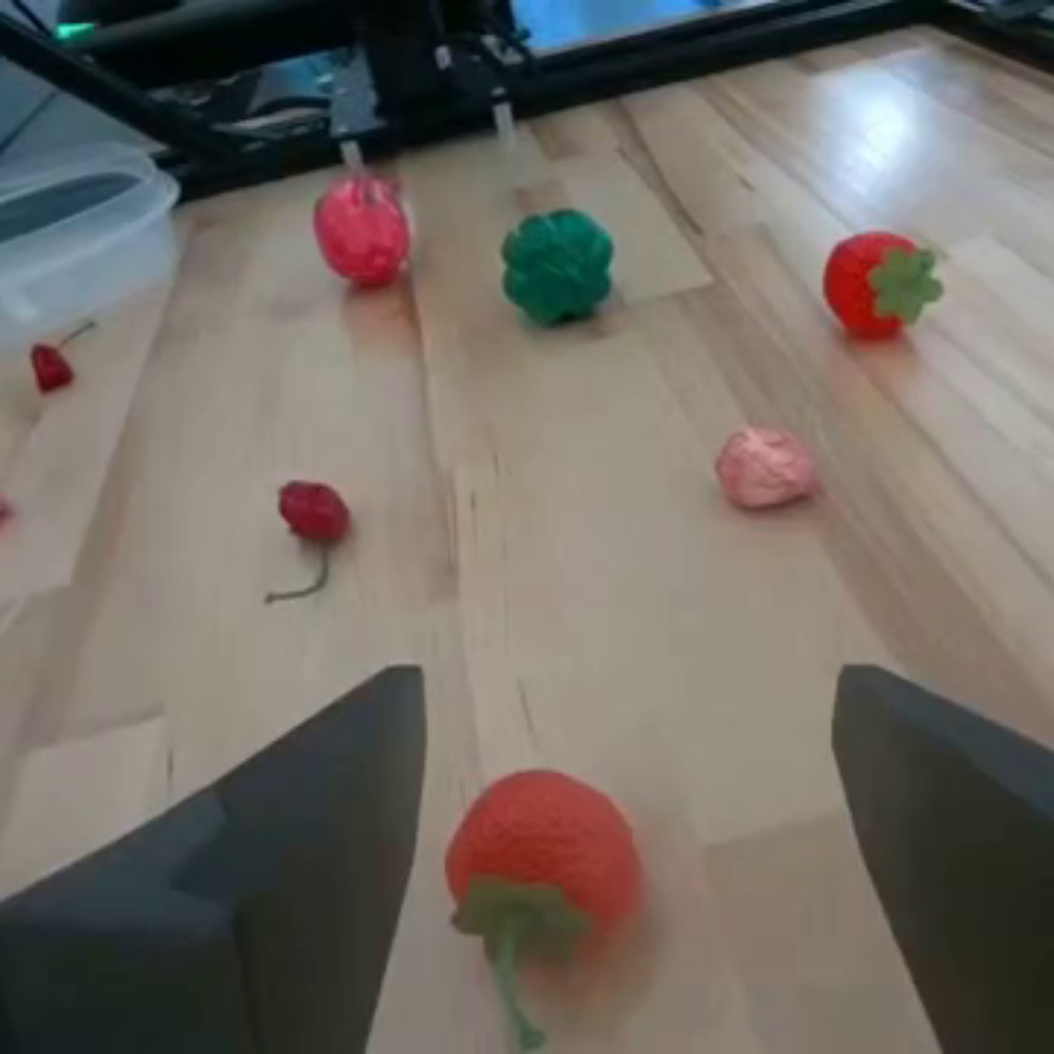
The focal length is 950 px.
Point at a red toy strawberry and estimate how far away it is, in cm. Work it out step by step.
Pixel: (885, 288)
Edge pixels: (852, 238), (911, 321)
Apparent size = √((911 - 852)² + (321 - 238)²) = 102 px
Real size ≈ 3.8 cm
Depth = focal length · real size / apparent size = 950 · 3.8 / 102 = 35.4 cm
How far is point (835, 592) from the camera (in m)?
0.267
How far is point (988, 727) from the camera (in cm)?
8.7
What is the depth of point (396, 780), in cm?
9.0
